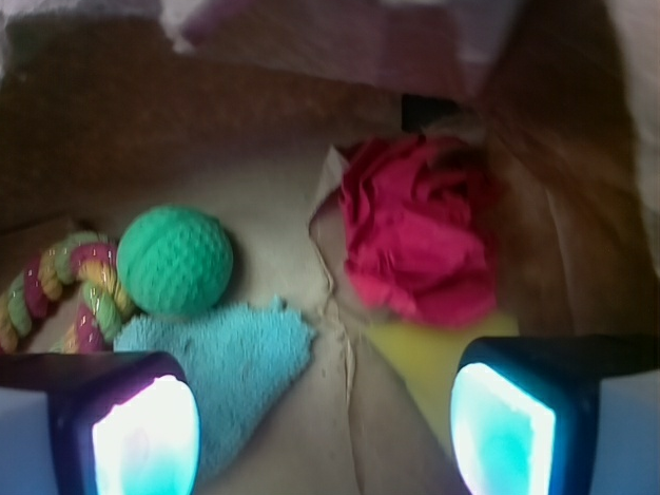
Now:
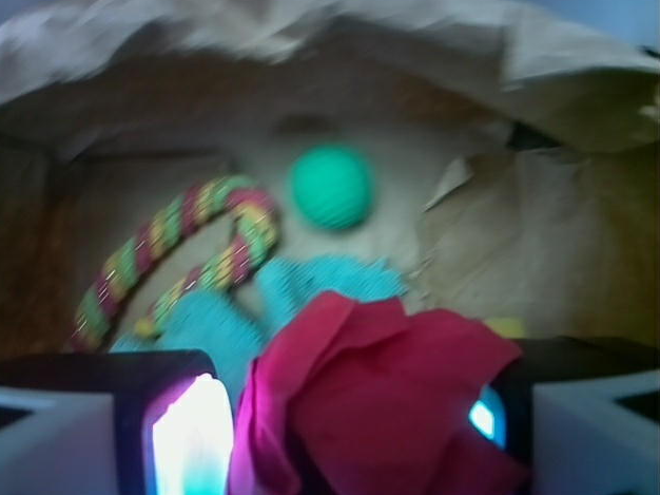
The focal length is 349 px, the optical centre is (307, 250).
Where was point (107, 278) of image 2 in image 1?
out of view
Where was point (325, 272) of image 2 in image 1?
[207, 328]
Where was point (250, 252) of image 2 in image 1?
[97, 322]
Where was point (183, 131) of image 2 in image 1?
[27, 195]
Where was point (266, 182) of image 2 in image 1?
[125, 233]
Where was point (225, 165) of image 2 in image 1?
[77, 223]
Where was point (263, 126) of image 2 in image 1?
[111, 169]
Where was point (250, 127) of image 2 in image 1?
[97, 173]
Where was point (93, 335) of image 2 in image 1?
out of view
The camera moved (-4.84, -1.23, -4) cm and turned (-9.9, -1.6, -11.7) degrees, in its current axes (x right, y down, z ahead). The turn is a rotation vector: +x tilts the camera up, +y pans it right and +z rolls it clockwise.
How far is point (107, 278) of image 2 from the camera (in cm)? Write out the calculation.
Match in image 1: out of view, so can't triangulate
Estimated depth ≈ 17.9 cm
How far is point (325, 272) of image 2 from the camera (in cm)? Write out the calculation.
Match in image 1: (207, 328)
Lens distortion: small
Corrected for the turn = (207, 328) rotated by (9.9, 1.6, 11.7) degrees = (212, 246)
Parallax in x = 212 - 325 = -113 px
Pixels from centre = 212 - 307 = -95 px
Depth = (focal length * move right - pixels from centre * move ahead) / parallax = (349 * (-4.84) - (-95) * (-4)) / (-113) = (-1689.16 - 380) / (-113) = -2069.16 / (-113) = 18.3 cm
